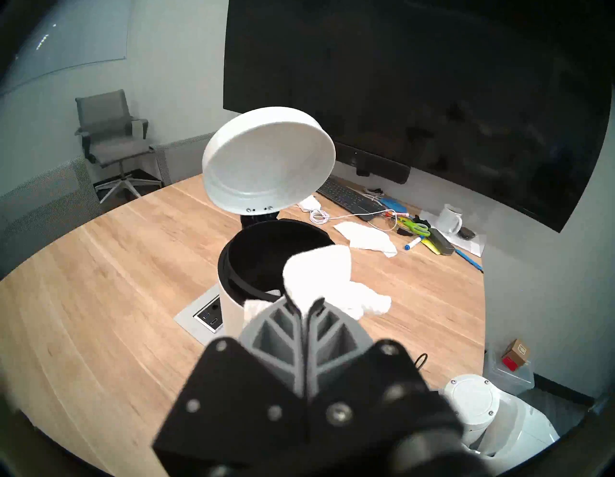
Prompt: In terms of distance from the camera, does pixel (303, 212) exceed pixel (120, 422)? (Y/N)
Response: Y

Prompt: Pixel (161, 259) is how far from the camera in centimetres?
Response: It's about 57.1 cm away.

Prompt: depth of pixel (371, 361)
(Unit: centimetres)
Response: Somewhere near 6.9 cm.

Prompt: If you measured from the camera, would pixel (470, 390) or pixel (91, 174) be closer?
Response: Pixel (470, 390) is the nearer one.

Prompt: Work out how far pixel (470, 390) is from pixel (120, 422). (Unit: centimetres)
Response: I get 51.2 cm.

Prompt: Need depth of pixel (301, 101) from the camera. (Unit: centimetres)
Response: 98.8 cm or so.

